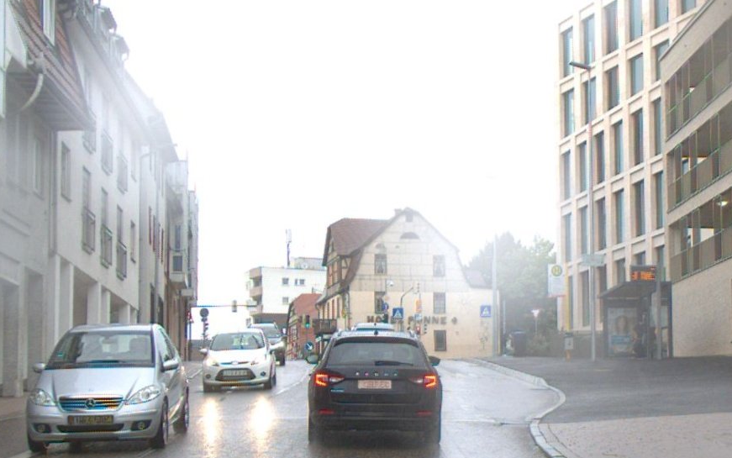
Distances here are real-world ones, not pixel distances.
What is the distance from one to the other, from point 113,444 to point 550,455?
590cm

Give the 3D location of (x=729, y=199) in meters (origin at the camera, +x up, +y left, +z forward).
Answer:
(1.09, -13.93, 51.65)

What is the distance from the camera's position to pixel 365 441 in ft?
59.3

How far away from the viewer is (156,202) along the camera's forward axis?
54.6 meters

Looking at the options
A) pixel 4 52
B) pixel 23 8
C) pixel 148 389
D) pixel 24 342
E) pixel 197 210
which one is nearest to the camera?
pixel 148 389

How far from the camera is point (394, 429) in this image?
673 inches

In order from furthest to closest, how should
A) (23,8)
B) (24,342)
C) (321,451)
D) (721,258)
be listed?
(721,258) → (24,342) → (23,8) → (321,451)

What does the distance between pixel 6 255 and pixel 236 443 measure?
1280cm

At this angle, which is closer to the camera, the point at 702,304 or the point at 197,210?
the point at 702,304

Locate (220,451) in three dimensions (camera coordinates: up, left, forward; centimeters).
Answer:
(-266, 181, 1695)

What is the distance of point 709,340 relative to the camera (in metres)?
50.1

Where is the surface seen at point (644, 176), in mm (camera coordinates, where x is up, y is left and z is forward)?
(2731, -15148, 73455)

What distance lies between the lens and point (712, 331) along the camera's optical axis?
4974 cm

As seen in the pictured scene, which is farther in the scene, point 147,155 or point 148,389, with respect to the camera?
point 147,155

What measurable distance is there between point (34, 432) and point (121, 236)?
24565 millimetres

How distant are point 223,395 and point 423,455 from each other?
17.1 m

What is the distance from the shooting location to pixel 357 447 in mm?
16783

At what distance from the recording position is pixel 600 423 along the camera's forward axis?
67.6 feet

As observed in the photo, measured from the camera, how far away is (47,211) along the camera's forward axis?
33092mm

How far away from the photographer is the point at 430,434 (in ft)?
55.2

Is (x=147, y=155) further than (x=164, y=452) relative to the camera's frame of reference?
Yes

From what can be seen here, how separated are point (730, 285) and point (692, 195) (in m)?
5.84

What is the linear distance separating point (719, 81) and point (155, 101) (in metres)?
21.0
